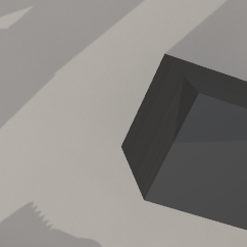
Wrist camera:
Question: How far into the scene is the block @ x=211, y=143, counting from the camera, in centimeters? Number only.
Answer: 13.0

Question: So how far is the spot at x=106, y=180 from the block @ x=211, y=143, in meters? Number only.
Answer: 0.040

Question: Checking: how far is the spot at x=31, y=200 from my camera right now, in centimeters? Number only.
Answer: 15.9

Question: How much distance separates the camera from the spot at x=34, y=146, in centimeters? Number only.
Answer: 15.2

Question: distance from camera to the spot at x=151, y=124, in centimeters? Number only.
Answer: 14.2

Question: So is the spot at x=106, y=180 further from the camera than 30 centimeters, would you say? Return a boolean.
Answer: False

